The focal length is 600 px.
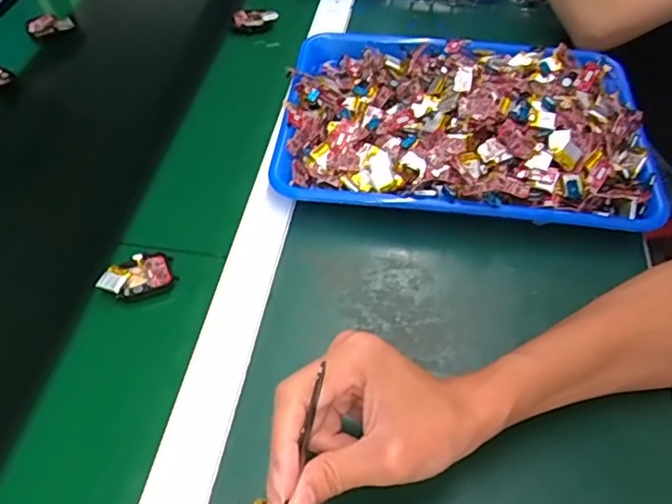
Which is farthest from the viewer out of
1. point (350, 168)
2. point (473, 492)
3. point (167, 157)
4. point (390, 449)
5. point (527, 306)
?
point (167, 157)

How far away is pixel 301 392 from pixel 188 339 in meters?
0.176

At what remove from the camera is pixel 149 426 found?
41.8 centimetres

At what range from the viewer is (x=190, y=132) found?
701 mm

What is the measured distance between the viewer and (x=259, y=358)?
0.430 meters

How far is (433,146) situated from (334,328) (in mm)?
177

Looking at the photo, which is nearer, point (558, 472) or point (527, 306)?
point (558, 472)

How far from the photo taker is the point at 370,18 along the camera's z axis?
0.771m

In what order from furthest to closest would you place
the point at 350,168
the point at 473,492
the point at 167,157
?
the point at 167,157 → the point at 350,168 → the point at 473,492

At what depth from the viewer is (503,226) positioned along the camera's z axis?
488 millimetres

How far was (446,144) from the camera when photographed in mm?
494

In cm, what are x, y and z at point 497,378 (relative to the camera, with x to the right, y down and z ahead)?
(9.4, 7.4, 35.0)

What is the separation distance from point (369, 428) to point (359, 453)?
0.047 feet

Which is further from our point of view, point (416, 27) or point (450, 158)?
point (416, 27)

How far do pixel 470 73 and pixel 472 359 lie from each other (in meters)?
0.268

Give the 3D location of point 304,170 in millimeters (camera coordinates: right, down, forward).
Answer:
(-28, -72, 530)

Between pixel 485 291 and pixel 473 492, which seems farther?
pixel 485 291

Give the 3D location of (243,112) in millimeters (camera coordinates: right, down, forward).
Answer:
(-111, -166, 710)

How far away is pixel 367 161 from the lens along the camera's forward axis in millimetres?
512

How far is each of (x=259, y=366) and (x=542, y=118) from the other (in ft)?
0.996

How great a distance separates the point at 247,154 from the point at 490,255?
0.350 meters

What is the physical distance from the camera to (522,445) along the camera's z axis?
0.388 metres

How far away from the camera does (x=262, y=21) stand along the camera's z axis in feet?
2.306
